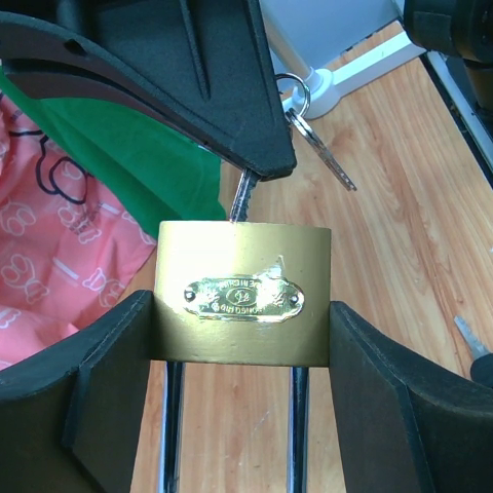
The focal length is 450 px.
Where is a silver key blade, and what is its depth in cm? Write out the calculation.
Position in the image: (480, 351)
Opposite edges: (462, 318), (481, 355)
Size in pixels = sqrt((481 - 462)**2 + (355 - 318)**2) = 42 px
Actual size ~ 2.8 cm
Distance = focal length * actual size / size in pixels = 450 * 2.8 / 42 = 30.0 cm
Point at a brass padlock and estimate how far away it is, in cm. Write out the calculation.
Position in the image: (243, 271)
Opposite edges: (154, 290), (328, 296)
Size in pixels = sqrt((328 - 154)**2 + (296 - 290)**2) = 174 px
Actual size ~ 5.5 cm
Distance = focal length * actual size / size in pixels = 450 * 5.5 / 174 = 14.2 cm
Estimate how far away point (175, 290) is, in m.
0.138
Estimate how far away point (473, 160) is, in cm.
38.1
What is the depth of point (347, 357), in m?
0.111
